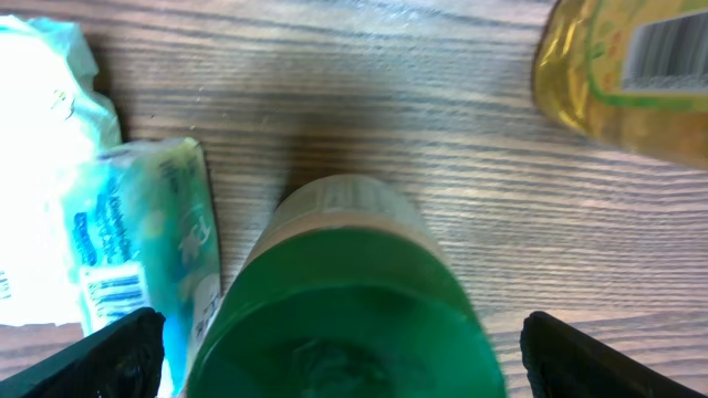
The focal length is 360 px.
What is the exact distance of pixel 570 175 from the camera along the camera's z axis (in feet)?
0.479

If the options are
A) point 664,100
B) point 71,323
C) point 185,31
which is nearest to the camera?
point 664,100

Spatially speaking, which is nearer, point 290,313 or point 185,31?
point 290,313

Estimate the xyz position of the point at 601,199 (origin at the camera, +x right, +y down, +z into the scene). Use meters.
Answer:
(0.105, 0.001, 0.149)

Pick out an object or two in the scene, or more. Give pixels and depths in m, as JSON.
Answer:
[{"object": "green-capped container", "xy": [344, 281], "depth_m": 0.060}]

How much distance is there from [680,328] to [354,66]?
0.192 m

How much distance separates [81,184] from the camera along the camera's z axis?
9.0 centimetres

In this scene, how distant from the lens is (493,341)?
168 mm

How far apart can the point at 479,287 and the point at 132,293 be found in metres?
0.134

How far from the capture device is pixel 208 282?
0.136 m

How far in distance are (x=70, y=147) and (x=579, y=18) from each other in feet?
0.551

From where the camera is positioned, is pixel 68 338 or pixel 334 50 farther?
pixel 68 338

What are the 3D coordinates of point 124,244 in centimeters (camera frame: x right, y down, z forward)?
(-6.1, 1.3, 9.5)

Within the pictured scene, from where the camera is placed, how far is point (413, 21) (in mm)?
129

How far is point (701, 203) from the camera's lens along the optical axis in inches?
5.91

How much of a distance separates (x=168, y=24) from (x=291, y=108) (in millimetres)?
52

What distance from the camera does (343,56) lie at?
0.433 ft

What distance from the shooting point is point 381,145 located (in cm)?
14.1
